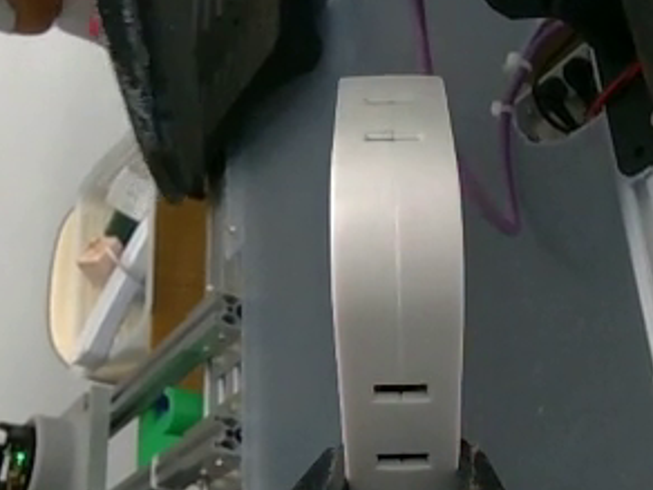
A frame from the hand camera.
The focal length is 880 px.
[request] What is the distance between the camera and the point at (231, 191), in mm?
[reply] ~915 mm.
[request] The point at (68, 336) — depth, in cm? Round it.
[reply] ~139 cm.
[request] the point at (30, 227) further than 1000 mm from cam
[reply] Yes.
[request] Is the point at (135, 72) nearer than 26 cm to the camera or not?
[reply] Yes.
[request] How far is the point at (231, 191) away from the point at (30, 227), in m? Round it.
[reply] ~0.95 m.
